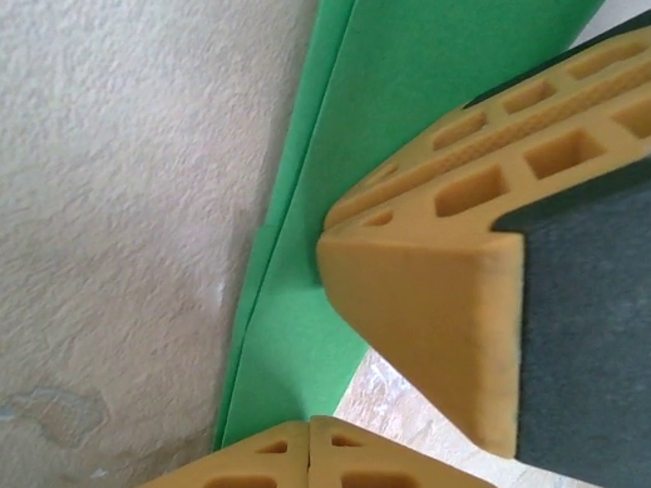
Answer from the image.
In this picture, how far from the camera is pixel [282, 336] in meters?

About 0.088 m

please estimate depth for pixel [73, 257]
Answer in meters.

About 0.065 m

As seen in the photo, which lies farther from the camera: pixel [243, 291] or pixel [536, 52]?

Pixel [536, 52]

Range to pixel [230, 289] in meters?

About 0.081 m

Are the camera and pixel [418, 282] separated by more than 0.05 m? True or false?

True

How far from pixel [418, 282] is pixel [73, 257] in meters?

About 0.047 m

